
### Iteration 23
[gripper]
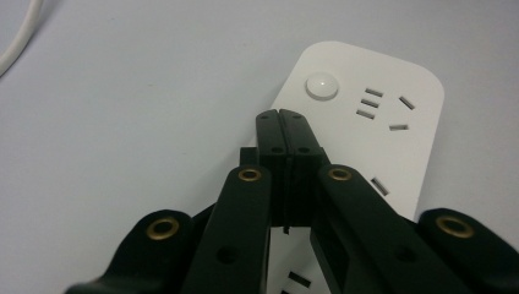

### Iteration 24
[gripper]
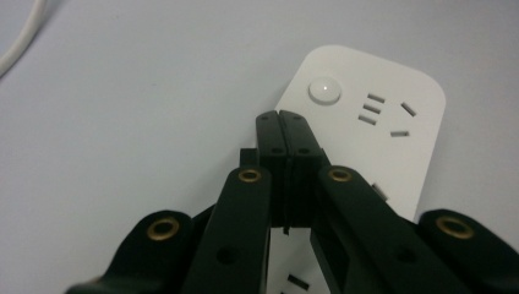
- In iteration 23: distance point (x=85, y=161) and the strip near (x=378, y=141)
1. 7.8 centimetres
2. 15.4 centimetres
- 2
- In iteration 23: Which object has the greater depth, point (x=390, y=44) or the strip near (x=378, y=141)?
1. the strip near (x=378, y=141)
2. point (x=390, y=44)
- 2
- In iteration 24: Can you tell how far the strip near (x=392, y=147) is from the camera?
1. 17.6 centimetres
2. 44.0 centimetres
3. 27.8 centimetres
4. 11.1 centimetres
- 4
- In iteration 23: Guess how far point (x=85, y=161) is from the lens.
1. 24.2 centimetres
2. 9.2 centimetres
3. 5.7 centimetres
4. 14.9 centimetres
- 4
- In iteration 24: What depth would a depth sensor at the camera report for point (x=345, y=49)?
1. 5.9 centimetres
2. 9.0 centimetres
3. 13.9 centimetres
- 3
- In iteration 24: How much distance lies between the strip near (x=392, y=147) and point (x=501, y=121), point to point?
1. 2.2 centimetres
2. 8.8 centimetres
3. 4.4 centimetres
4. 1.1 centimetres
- 2
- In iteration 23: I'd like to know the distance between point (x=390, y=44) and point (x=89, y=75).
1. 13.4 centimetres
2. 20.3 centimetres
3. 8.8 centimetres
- 2
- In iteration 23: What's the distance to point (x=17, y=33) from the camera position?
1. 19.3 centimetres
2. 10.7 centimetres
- 1
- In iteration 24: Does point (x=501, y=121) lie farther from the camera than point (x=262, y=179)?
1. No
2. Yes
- 2
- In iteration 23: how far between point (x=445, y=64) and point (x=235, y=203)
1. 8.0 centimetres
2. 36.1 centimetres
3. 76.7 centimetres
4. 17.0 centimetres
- 4
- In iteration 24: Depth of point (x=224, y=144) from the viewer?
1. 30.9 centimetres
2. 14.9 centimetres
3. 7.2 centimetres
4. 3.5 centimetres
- 2
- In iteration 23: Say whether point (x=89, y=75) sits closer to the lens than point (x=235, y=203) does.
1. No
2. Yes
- 1
